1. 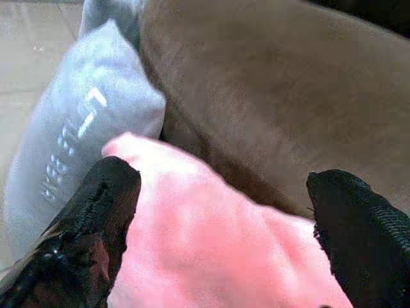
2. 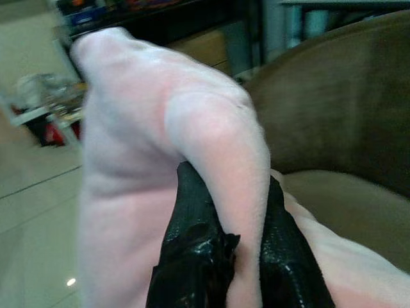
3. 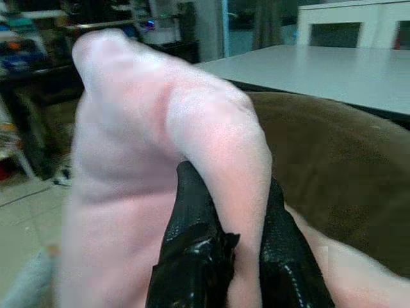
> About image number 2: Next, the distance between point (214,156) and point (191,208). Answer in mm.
Estimated: 14 mm.
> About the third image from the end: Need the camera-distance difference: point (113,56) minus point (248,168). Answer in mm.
The gap is 62 mm.
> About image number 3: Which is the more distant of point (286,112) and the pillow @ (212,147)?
That would be point (286,112).
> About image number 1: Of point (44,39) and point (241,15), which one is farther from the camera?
That's point (44,39).
